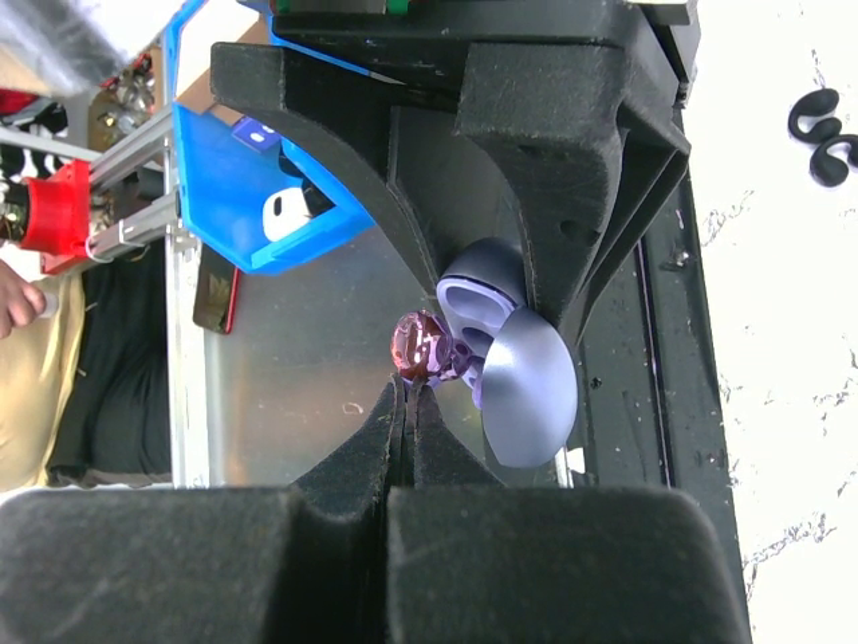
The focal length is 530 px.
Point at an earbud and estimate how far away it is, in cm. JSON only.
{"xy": [821, 101], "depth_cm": 26.9}
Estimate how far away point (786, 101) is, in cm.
28.2
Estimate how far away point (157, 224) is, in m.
0.673
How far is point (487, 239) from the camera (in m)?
0.152
